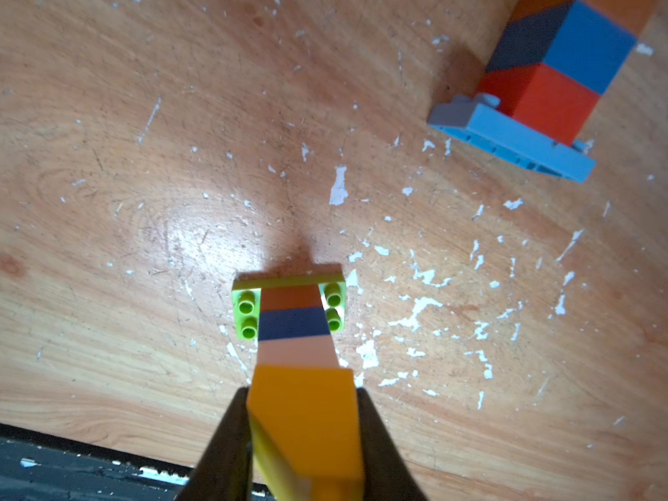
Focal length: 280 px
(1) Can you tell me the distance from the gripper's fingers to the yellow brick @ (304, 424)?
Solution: 0.9 inches
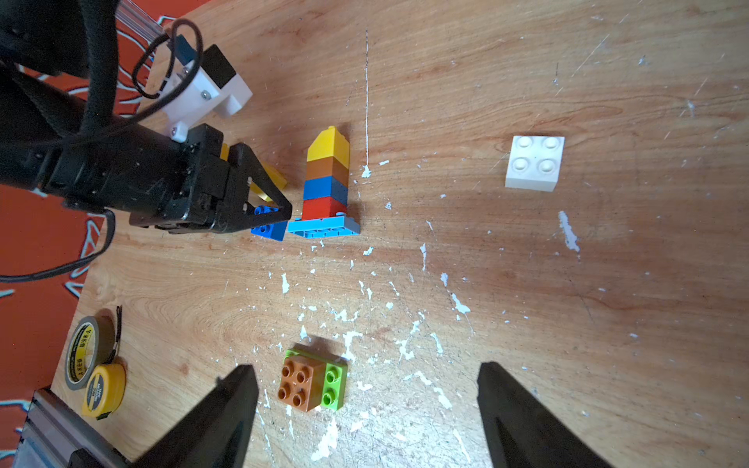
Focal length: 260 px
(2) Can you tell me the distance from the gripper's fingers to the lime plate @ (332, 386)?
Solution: 6.0 inches
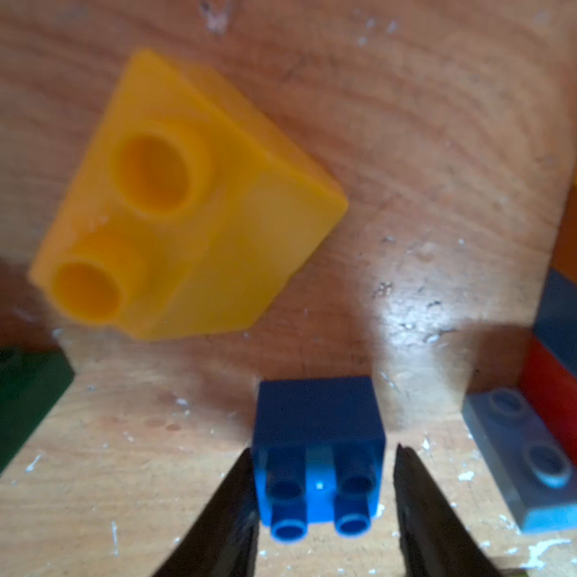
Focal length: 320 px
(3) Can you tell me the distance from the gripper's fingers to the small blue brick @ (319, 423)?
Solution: 1.0 inches
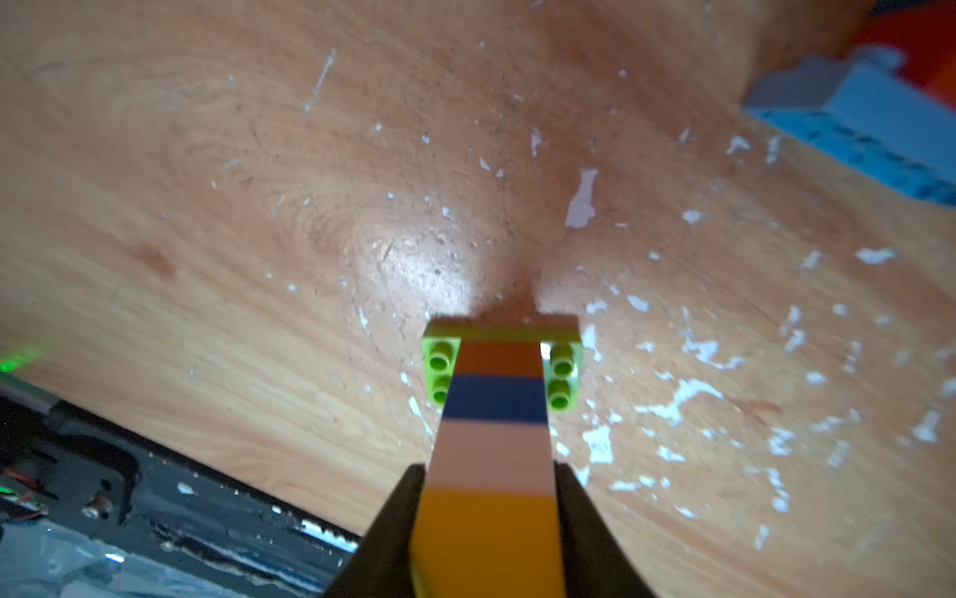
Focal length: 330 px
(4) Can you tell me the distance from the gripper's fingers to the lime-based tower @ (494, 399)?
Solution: 0.8 inches
